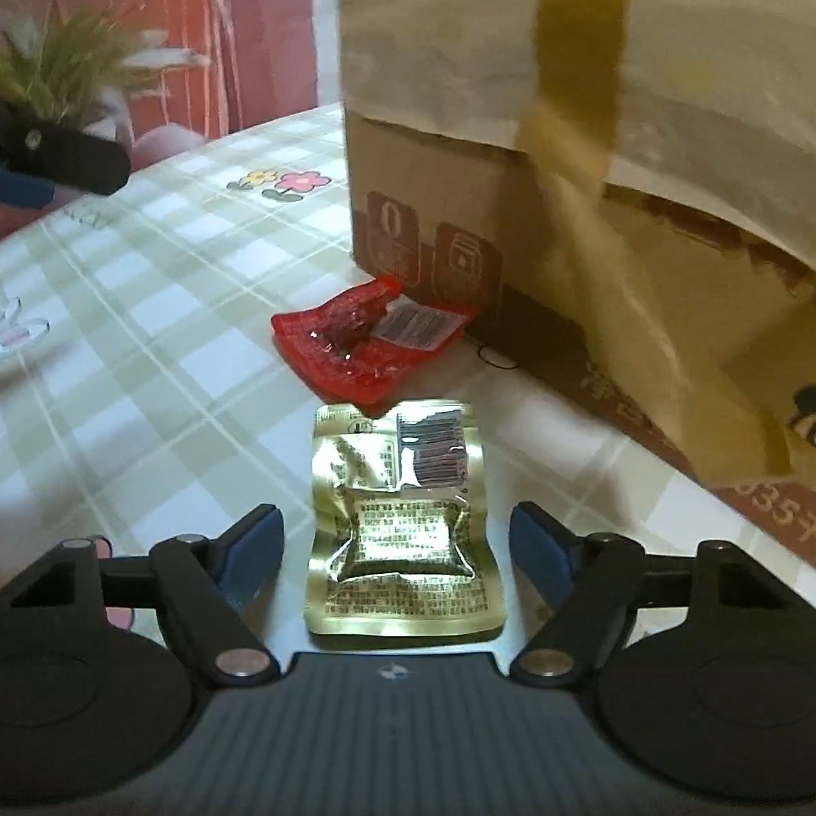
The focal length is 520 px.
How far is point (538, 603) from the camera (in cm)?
14.0
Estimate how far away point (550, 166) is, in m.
0.132
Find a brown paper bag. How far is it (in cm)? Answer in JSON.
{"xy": [769, 330], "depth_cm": 11.5}
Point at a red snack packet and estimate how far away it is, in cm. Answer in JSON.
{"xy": [353, 345], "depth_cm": 21.6}
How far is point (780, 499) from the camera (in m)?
0.134
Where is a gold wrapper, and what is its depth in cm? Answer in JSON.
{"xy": [399, 562], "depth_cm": 14.3}
